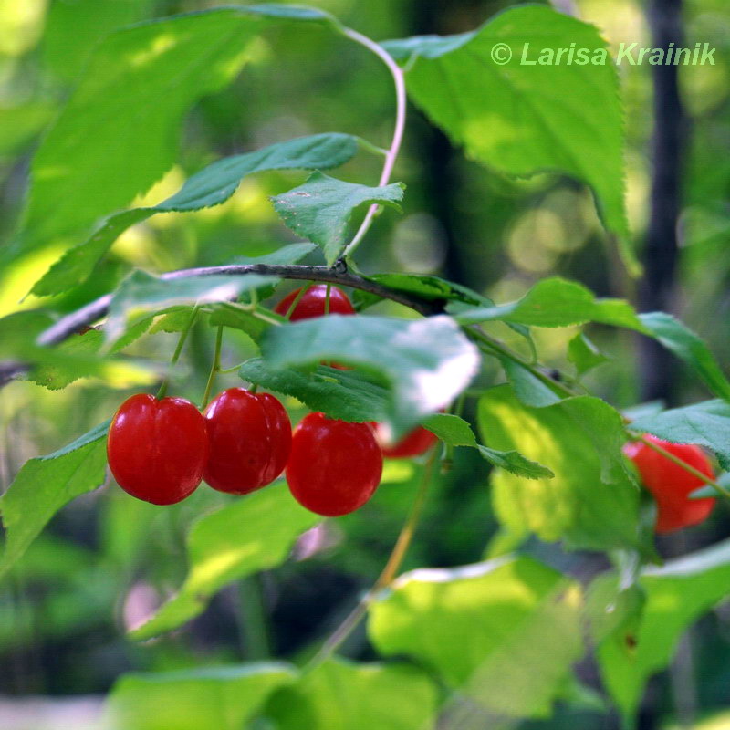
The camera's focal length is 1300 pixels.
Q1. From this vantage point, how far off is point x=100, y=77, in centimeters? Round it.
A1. 21

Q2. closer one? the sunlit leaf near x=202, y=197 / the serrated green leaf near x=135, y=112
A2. sunlit leaf

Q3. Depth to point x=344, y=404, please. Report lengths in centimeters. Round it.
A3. 15

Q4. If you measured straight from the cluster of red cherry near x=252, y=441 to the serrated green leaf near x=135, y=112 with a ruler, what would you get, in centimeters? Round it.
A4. 8

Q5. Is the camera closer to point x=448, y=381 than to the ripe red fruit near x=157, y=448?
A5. yep

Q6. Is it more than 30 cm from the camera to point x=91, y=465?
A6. nope

